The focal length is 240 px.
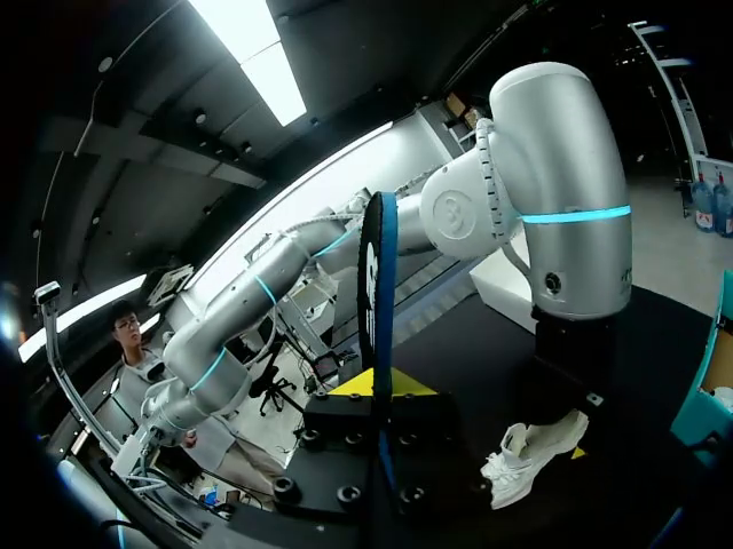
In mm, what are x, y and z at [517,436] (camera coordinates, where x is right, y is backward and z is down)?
(209, -277, 243)

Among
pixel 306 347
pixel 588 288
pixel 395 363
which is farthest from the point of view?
pixel 306 347

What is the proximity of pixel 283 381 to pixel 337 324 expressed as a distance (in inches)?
83.16

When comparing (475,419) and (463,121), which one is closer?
(475,419)

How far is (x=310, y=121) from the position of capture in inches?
145.90

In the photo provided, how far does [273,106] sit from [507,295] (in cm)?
212.9

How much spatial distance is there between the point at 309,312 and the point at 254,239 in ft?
9.25

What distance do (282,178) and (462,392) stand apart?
16.154 ft

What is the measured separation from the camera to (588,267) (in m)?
0.12

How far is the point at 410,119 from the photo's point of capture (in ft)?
14.14

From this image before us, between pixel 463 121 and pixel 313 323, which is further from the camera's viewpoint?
pixel 463 121

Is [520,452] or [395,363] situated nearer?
[520,452]

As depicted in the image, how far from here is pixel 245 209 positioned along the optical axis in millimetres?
4276

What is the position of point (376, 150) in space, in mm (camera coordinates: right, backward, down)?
(-156, -4390, -2676)

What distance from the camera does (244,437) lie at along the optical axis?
3.340 ft

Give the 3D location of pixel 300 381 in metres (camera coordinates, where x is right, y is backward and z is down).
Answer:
(-1.110, -2.884, 1.334)

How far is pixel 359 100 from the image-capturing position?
391.3cm

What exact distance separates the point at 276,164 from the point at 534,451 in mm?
5284

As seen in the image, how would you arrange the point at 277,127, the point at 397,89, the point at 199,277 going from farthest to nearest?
the point at 199,277 → the point at 397,89 → the point at 277,127

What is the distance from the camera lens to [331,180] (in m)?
4.42

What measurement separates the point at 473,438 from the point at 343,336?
1.02 m

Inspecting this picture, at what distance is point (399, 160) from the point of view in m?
4.47

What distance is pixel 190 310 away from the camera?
4.43 m
